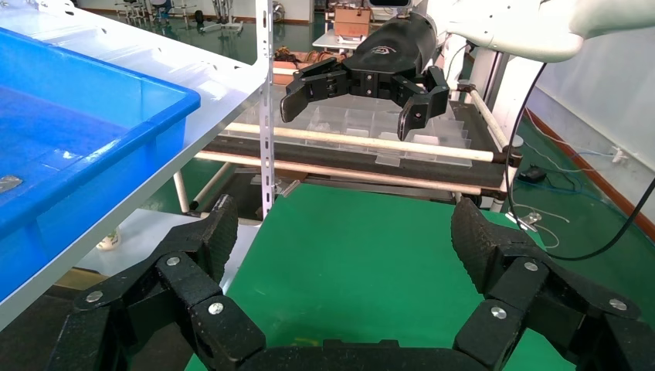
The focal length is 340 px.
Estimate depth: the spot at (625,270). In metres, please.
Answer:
1.671 metres
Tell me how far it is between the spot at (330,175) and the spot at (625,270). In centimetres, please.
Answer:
167.3 centimetres
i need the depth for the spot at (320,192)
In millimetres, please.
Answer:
758 millimetres
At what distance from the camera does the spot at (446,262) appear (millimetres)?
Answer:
602 millimetres
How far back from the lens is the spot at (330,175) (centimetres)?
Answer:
103.4 centimetres
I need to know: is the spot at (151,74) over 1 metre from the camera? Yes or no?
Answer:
no
